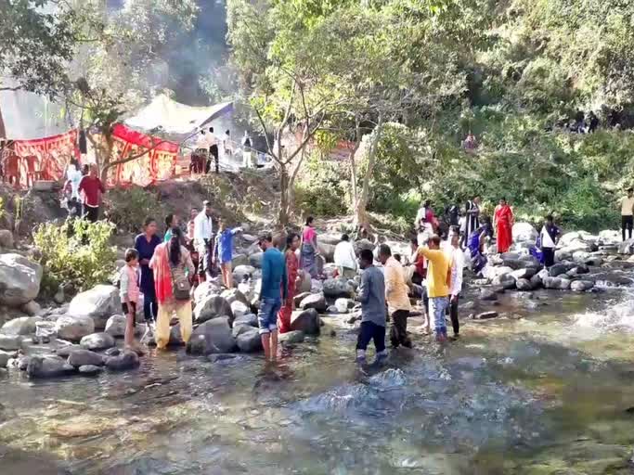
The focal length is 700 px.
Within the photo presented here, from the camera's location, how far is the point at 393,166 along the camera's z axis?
2284cm

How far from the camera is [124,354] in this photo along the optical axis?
865 centimetres

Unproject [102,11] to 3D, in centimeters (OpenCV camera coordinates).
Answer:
(-1132, -1194, 3667)

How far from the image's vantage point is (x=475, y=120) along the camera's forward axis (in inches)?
1159

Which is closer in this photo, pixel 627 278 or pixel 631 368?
pixel 631 368

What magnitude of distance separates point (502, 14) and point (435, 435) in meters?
28.2

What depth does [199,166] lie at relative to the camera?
67.0 ft

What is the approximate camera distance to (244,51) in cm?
3459

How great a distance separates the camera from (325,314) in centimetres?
1191

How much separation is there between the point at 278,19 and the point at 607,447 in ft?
44.8

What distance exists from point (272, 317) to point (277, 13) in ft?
35.7

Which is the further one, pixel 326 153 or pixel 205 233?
pixel 326 153

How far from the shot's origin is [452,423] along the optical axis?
6.95m

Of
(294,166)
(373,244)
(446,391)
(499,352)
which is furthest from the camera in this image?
(294,166)

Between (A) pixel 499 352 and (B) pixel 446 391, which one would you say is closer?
(B) pixel 446 391

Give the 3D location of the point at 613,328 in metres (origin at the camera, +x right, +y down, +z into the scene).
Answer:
(4.61, 1.42, 10.88)

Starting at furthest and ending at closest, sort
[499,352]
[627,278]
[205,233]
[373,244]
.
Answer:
[373,244] → [627,278] → [205,233] → [499,352]

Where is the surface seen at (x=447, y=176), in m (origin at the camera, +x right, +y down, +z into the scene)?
(4.56, -2.12, 24.30)

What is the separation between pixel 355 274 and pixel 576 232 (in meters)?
10.6

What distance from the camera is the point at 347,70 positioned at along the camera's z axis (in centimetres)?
1607

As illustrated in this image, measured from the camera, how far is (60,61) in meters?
17.5

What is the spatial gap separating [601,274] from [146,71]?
3266cm

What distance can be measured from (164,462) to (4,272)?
5895 millimetres
